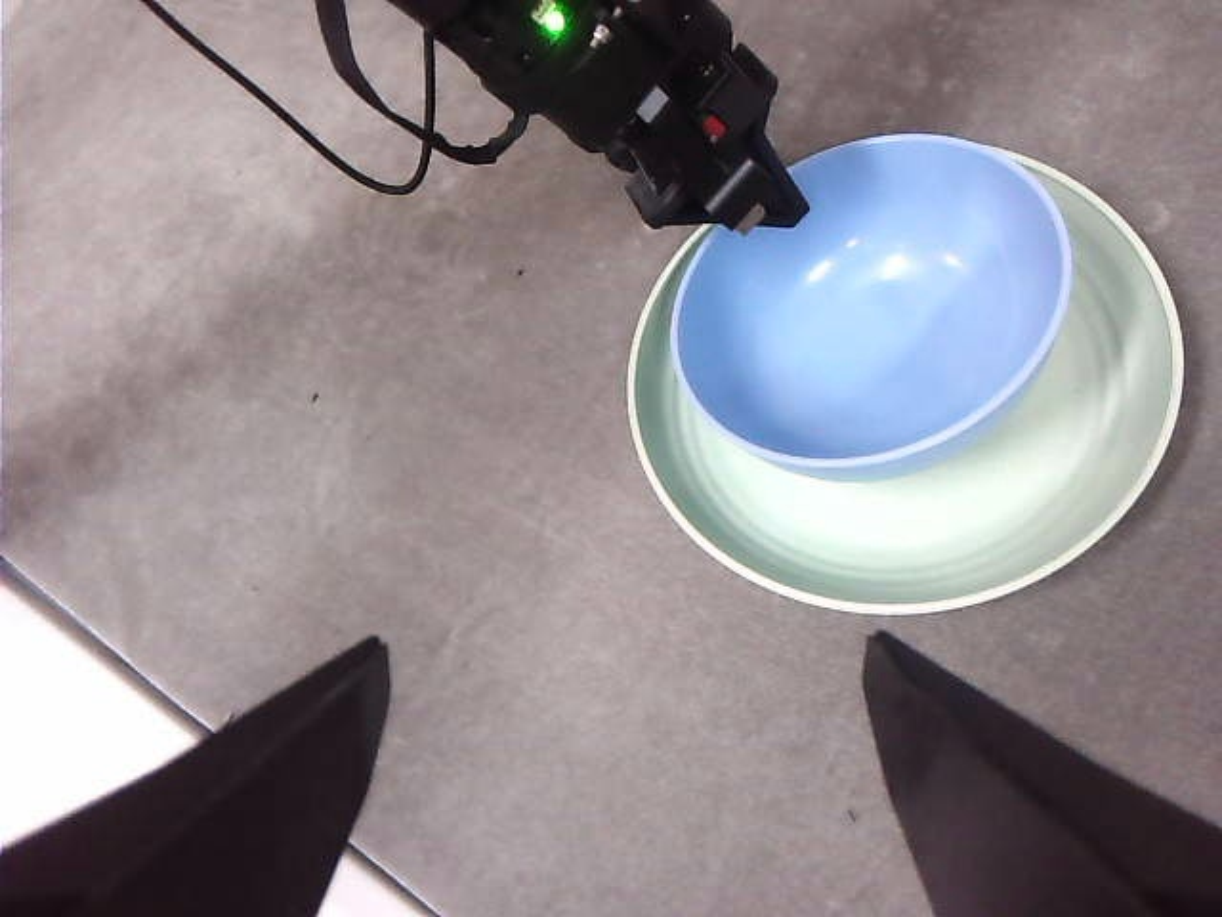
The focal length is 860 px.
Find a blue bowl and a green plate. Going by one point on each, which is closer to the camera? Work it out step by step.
Blue bowl: at (871, 297), depth: about 35.7 cm
Green plate: at (919, 547), depth: about 31.8 cm
Depths: 31.8 < 35.7
Closer: green plate
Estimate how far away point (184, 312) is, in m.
0.48
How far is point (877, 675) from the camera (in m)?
0.12
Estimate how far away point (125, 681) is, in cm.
40.4
